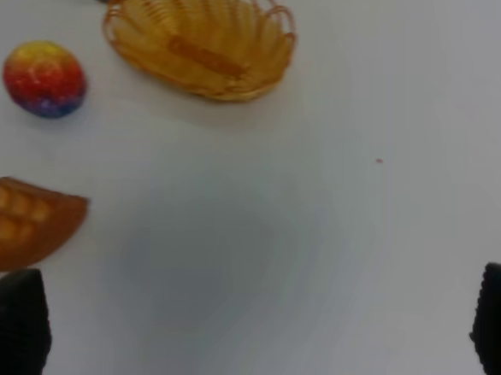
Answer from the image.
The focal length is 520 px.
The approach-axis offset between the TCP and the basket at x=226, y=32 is 387mm.
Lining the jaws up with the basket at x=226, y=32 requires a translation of 22mm to the left and 6mm up.
